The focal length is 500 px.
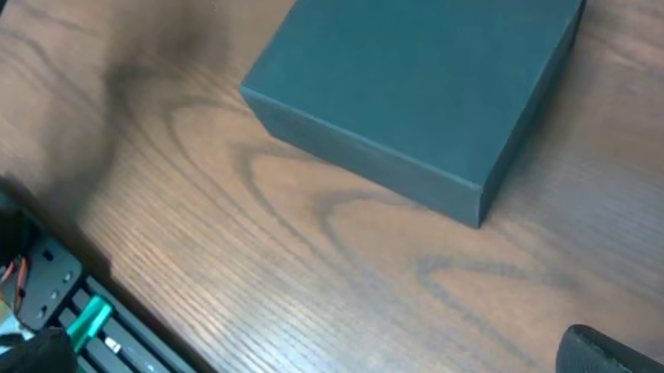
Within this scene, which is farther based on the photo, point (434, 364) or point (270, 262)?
point (270, 262)

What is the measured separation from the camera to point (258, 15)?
52.1 centimetres

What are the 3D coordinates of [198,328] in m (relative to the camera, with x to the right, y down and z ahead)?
(-0.112, 0.119, 0.409)

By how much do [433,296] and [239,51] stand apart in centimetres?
31.3

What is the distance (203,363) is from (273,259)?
10.1 cm

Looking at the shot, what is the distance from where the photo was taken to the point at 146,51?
54.5 cm

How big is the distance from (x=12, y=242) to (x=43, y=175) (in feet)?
0.352

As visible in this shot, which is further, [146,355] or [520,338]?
[146,355]

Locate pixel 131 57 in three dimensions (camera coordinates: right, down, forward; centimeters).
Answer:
(-22.7, -14.7, 54.9)

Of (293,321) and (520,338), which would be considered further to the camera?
(293,321)

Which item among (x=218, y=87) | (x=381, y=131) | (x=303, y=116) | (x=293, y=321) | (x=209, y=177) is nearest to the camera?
(x=381, y=131)

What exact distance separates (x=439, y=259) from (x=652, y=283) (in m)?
0.140

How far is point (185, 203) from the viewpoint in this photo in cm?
45.8

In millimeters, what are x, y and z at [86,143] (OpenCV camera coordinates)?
(-265, -46, 518)

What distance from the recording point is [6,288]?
427 mm

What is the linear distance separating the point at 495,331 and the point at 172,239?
0.282 m

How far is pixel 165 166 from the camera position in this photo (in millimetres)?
480

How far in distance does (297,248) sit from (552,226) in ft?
0.645

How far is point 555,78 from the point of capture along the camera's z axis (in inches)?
16.18

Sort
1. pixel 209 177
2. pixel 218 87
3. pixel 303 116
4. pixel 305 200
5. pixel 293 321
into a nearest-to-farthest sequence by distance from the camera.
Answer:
pixel 303 116 → pixel 293 321 → pixel 305 200 → pixel 209 177 → pixel 218 87

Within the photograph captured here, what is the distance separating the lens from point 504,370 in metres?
0.343

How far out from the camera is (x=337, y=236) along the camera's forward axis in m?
0.409

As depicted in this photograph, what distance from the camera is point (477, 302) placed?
0.363 meters
